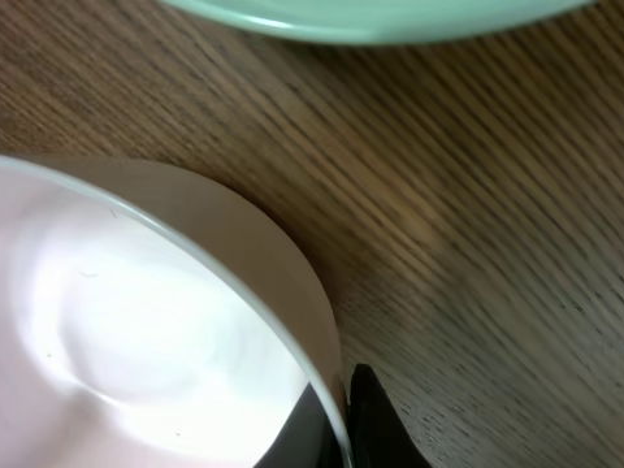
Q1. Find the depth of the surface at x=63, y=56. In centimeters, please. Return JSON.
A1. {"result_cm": 10.2}

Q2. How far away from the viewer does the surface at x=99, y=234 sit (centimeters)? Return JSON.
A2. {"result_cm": 11.2}

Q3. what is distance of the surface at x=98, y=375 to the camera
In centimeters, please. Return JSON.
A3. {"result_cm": 13.0}

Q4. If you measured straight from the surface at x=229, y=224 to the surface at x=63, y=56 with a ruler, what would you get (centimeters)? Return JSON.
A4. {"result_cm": 6.0}

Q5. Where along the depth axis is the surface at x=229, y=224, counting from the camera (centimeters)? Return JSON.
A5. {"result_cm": 8.4}

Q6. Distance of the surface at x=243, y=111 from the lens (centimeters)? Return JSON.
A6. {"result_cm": 9.8}

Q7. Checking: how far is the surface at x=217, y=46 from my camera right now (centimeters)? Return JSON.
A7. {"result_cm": 9.4}

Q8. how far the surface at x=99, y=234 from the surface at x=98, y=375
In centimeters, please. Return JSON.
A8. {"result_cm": 4.7}

